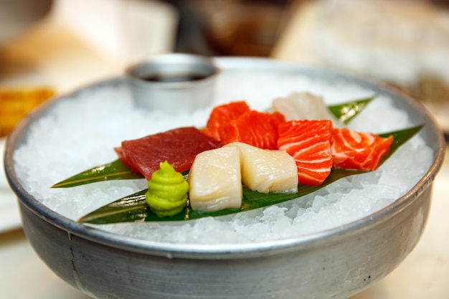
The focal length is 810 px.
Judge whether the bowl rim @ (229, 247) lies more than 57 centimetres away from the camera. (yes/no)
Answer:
no
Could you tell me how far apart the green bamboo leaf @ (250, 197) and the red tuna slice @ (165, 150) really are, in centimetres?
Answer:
6.5
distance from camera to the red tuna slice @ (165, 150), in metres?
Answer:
0.494
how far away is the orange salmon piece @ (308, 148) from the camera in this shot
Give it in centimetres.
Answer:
48.8
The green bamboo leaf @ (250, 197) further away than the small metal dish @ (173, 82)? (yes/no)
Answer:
no
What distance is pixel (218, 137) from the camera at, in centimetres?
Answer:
52.2
